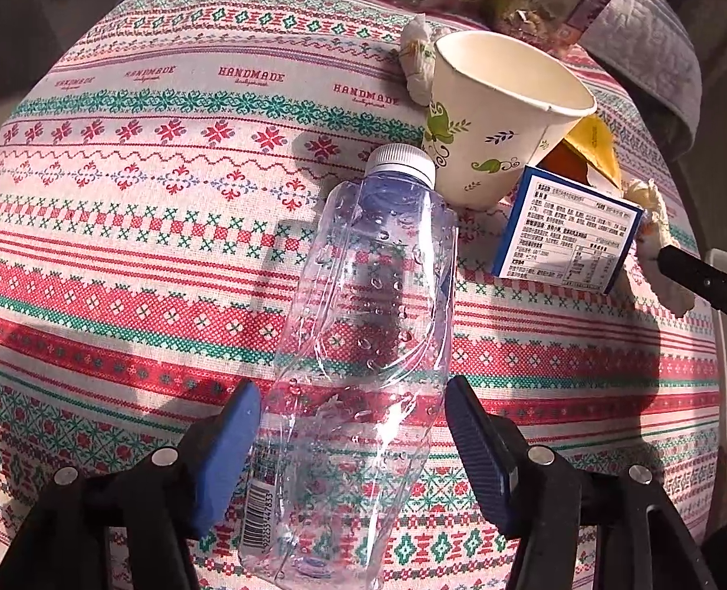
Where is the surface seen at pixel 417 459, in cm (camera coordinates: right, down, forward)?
(1.7, 5.3, 10.7)

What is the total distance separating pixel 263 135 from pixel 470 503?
211 millimetres

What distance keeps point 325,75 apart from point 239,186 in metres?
0.094

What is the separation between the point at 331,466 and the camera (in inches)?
3.89

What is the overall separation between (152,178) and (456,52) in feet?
0.504

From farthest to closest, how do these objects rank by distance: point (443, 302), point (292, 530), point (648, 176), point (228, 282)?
point (648, 176)
point (228, 282)
point (443, 302)
point (292, 530)

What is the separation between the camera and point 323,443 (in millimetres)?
101

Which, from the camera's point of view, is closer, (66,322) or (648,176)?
(66,322)

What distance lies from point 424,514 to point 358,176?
16.7 cm

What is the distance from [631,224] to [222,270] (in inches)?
8.45

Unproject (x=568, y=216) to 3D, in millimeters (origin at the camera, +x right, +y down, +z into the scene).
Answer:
(100, -38, 155)

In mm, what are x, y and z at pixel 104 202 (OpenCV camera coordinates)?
(-130, -47, 145)

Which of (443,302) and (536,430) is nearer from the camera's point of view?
(443,302)

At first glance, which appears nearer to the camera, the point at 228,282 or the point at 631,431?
the point at 228,282

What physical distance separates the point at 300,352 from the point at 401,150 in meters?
0.091

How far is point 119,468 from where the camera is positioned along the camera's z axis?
0.386 ft

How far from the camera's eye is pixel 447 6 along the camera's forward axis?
9.13 inches

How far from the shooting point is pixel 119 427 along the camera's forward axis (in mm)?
123

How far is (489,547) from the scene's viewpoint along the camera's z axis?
142 millimetres

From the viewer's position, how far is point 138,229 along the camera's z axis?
14.6 centimetres

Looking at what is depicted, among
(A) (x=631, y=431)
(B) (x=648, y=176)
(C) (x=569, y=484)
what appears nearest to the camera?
(C) (x=569, y=484)

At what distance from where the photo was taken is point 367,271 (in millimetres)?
119

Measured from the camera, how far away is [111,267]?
0.458 ft
